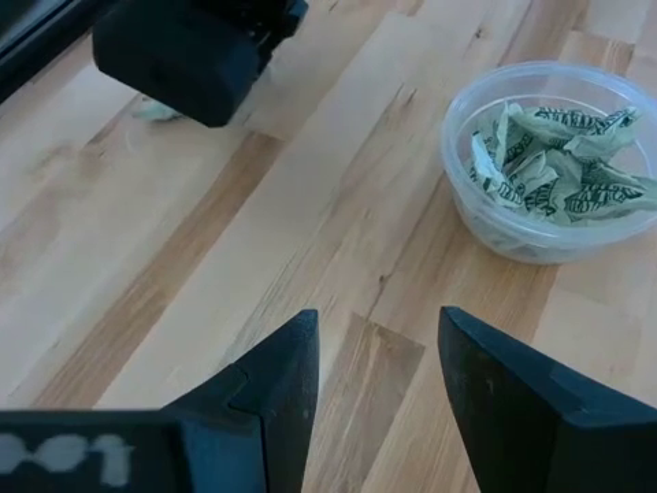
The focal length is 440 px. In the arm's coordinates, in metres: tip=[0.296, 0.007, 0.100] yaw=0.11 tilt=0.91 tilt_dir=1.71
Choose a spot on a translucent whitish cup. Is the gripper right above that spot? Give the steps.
Translucent whitish cup: pixel (538, 82)
Going straight down, the gripper lands at: (375, 419)
Gap right in the picture ≈ 0.090 m
Gap up in the picture ≈ 0.153 m
Picture right, in the arm's axes = (cos(yaw), sin(yaw)) = (cos(0.11), sin(0.11)) = (0.994, 0.110)
Picture up, in the arm's axes = (-sin(yaw), cos(yaw)) = (-0.110, 0.994)
Move = gap right × picture right + gap up × picture up = 0.090 × (0.994, 0.110) + 0.153 × (-0.110, 0.994) = (0.073, 0.162) m
New position = tip + move = (0.296, 0.007) + (0.073, 0.162) = (0.369, 0.169) m
Distance to move = √(0.073² + 0.162²) = 0.178 m
Lined up (within 0.02 m)? 0.178 ≥ 0.02, so no
